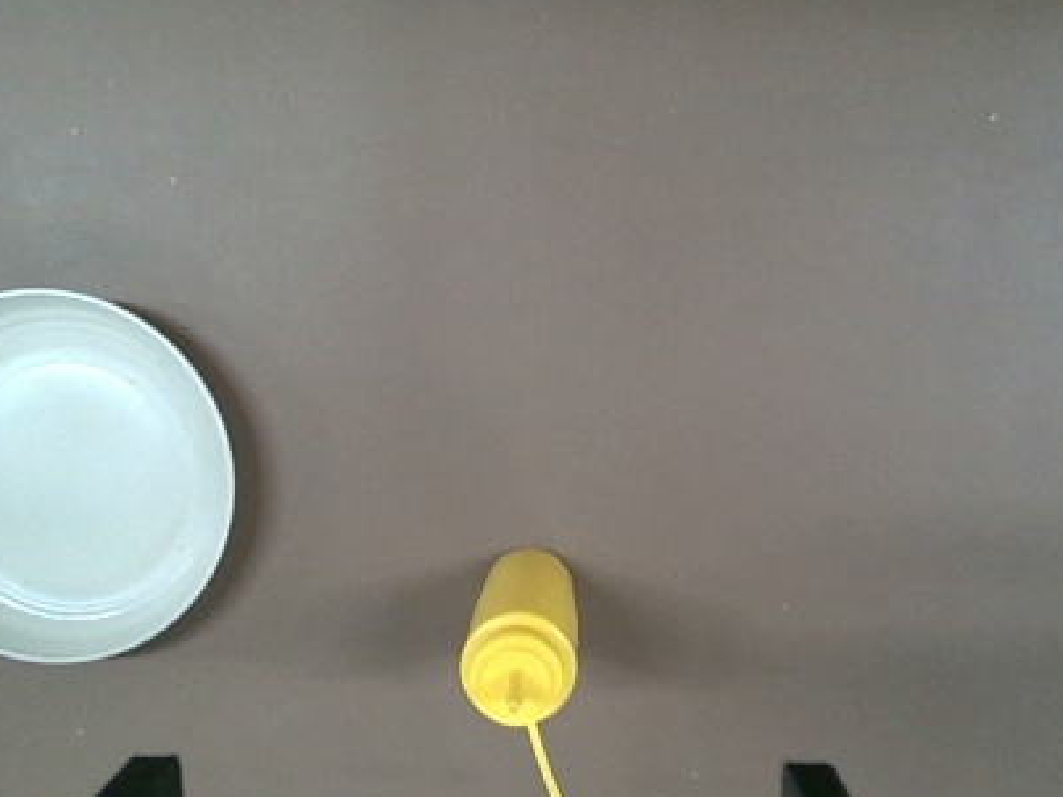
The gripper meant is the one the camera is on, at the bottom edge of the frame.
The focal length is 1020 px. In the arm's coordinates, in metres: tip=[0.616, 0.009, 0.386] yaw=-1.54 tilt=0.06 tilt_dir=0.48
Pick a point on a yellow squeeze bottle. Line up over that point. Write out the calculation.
Yellow squeeze bottle: at (518, 666)
Going straight down, the gripper lands at: (551, 484)
Error right in the picture ≈ -0.011 m
Error up in the picture ≈ -0.057 m
Picture right, in the arm's axes = (cos(yaw), sin(yaw)) = (cos(-1.54), sin(-1.54)) = (0.031, -1.000)
Picture up, in the arm's axes = (-sin(yaw), cos(yaw)) = (1.000, 0.031)
Move = error right × picture right + error up × picture up = -0.011 × (0.031, -1.000) + (-0.057) × (1.000, 0.031) = (-0.057, 0.009) m
Goal = tip + move = (0.616, 0.009) + (-0.057, 0.009) = (0.559, 0.018) m
Distance to move = √((-0.057)² + 0.009²) = 0.058 m
Lined up before moving (within 0.02 m)? 0.058 ≥ 0.02, so no
